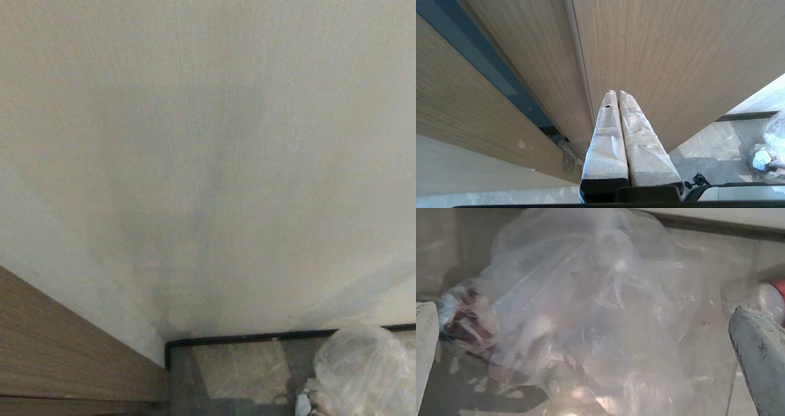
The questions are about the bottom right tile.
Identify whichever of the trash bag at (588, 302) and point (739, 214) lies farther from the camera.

Point (739, 214) is the farther one.

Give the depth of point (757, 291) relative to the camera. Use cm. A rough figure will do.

66 centimetres or so.

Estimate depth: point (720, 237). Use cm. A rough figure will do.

Its depth is about 65 centimetres.

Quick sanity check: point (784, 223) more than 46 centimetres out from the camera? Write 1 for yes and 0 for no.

1

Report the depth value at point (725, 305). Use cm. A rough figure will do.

66 centimetres, roughly.

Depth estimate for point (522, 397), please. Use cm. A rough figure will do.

I'd say 61 centimetres.

